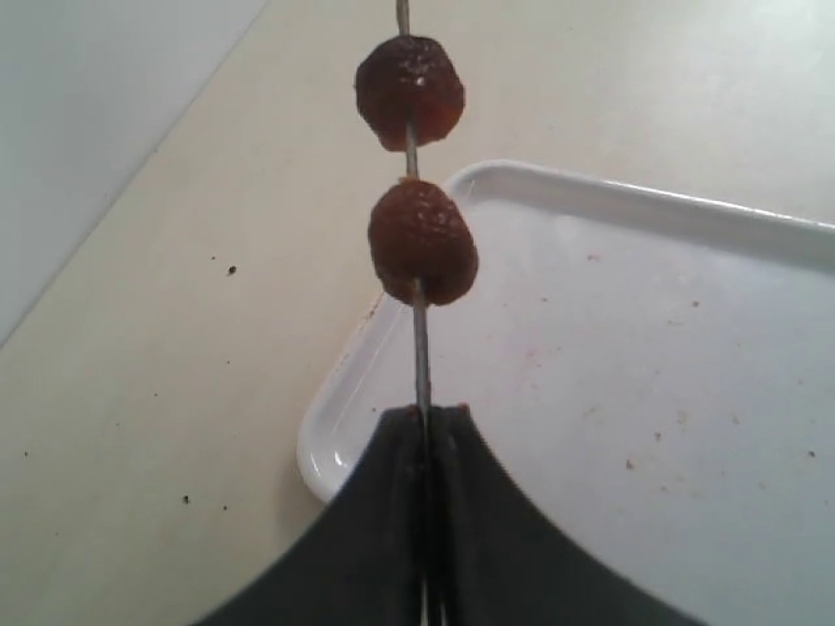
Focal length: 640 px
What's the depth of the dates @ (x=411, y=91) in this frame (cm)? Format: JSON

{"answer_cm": 13.2}

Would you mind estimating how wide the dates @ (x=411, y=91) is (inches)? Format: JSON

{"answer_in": 0.9}

